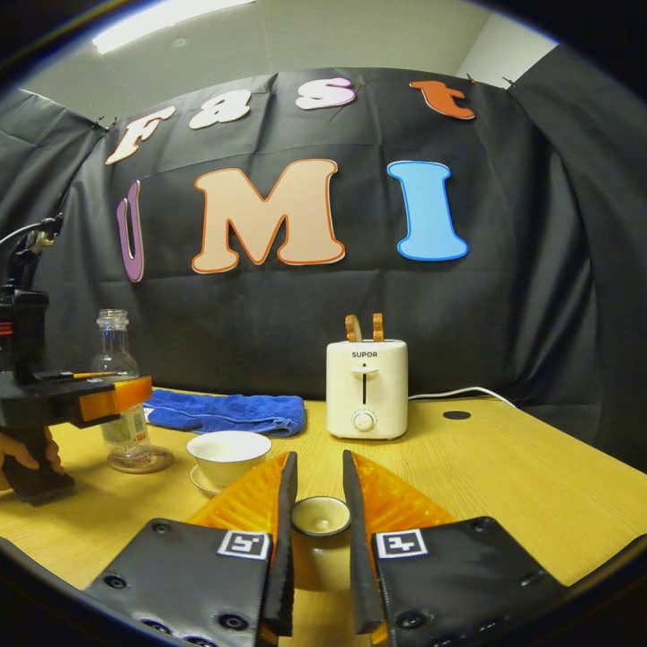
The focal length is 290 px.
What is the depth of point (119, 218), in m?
0.68
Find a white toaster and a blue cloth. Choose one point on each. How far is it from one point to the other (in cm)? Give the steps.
White toaster: at (368, 385), depth ≈ 40.3 cm
Blue cloth: at (269, 414), depth ≈ 47.1 cm
Difference across the image ≈ 17.7 cm
Depth difference = 47.1 − 40.3 = 6.8 cm
Total distance = √(difference across the image² + depth difference²) = √(17.7² + 6.8²) = 19.0 cm
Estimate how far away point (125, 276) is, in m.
0.70
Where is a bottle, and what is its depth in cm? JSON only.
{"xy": [125, 432], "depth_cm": 25.8}
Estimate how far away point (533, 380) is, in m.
0.55
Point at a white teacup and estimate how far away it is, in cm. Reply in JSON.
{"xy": [228, 452], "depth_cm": 26.2}
